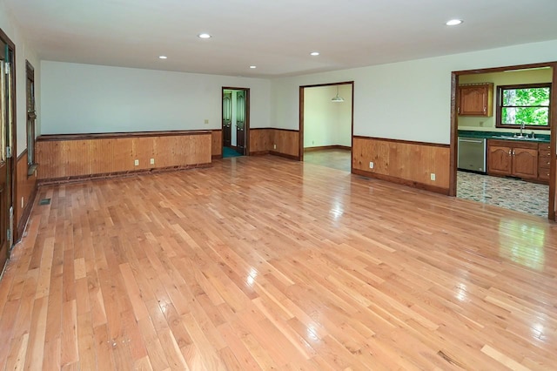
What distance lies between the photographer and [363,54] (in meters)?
5.89

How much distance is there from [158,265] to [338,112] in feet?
35.0

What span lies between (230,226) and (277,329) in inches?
85.1

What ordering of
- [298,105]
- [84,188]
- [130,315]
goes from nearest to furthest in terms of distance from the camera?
[130,315]
[84,188]
[298,105]

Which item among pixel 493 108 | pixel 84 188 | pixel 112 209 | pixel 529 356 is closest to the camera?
pixel 529 356

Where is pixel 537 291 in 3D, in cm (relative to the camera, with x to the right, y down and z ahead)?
(197, 81, 272)

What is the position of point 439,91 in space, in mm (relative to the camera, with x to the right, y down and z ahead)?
(2731, -1583, 6047)

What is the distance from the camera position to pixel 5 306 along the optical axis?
8.04 feet

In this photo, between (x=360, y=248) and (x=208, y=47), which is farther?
(x=208, y=47)

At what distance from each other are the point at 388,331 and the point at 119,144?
666cm

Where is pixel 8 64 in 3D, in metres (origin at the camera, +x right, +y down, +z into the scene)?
(-2.51, -1.12, 3.32)

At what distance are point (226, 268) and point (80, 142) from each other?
5.22 metres

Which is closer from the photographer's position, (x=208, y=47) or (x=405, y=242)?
(x=405, y=242)

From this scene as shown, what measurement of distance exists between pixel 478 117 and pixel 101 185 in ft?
26.4

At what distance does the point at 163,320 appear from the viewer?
2312 millimetres

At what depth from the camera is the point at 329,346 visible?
207 cm

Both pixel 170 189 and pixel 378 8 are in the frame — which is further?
pixel 170 189

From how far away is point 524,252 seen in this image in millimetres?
3479

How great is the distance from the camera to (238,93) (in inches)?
453

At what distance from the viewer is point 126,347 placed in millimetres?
2041

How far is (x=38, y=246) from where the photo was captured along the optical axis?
3.60m

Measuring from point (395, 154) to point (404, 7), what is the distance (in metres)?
3.92

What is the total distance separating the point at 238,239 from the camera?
3.83 metres
